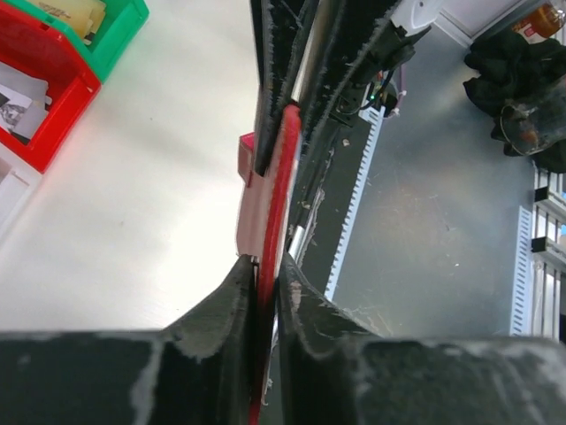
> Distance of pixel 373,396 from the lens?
3.1 centimetres
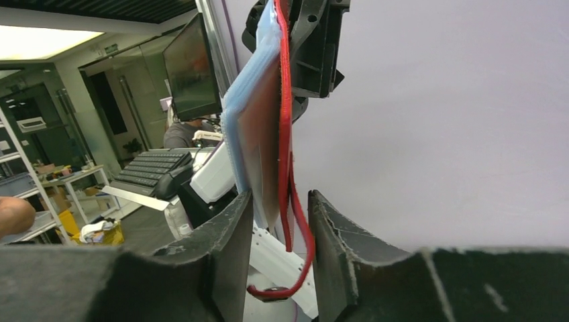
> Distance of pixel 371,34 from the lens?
61.3 centimetres
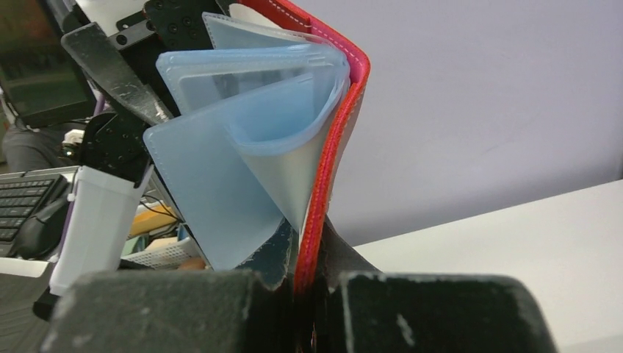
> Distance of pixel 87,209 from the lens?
32.1 centimetres
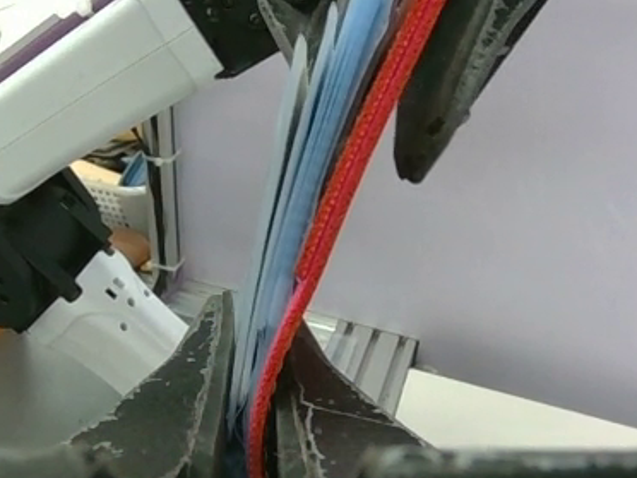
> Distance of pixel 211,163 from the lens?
77.9 centimetres
